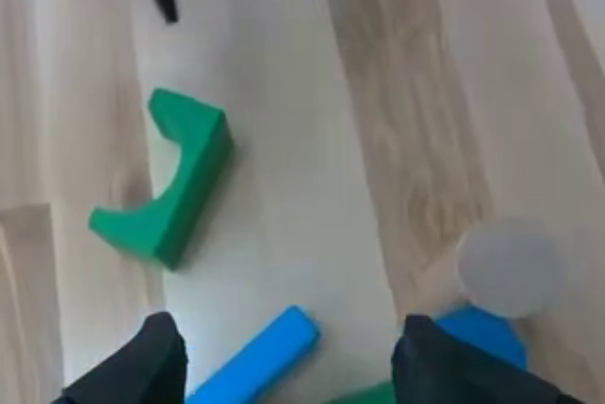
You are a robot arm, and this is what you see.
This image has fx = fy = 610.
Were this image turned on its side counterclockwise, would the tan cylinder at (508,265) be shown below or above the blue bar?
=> above
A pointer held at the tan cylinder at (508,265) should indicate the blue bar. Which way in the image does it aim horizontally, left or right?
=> left
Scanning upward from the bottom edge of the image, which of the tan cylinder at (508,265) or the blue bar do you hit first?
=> the blue bar
